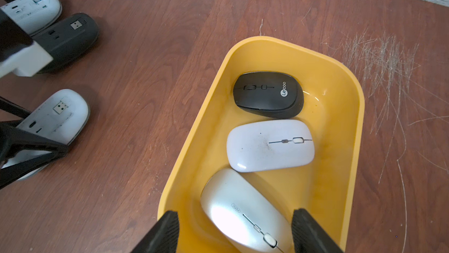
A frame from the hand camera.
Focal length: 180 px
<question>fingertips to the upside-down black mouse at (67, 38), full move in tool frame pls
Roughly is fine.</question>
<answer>The fingertips need to go 25 centimeters left, 6 centimeters up and 22 centimeters forward.</answer>
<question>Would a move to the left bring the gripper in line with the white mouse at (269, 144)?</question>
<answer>No</answer>
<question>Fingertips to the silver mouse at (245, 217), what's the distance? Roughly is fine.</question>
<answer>Close to 11 centimeters.</answer>
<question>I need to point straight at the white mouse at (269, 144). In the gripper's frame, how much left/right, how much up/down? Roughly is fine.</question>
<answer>In gripper coordinates, pointing the fingers straight at the white mouse at (269, 144) calls for a shift of 4 centimeters right and 4 centimeters down.</answer>
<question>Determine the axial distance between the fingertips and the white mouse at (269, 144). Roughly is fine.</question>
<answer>12 centimeters or so.</answer>
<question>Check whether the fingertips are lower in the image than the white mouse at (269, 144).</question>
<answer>Yes.</answer>
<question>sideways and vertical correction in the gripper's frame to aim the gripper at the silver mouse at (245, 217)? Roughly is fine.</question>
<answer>Aligning the claw with the silver mouse at (245, 217) in the end effector's frame takes 1 centimeter right and 9 centimeters down.</answer>
